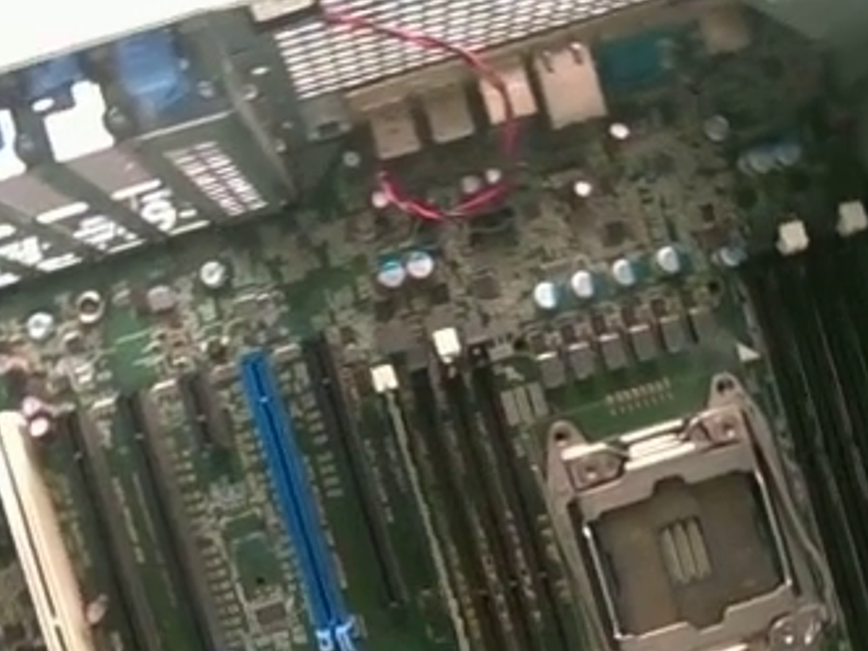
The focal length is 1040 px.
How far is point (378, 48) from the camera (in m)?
0.281
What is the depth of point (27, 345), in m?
0.339
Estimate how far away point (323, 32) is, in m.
0.256
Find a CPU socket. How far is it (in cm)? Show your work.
Location: (680, 526)
Opposite edges: (575, 580), (801, 513)
Size in pixels = sqrt((801 - 575)^2 + (580 - 513)^2) = 236 px
True size ≈ 7.8 cm
Depth = focal length * true size / size in pixels = 1040 * 7.8 / 236 = 34.4 cm
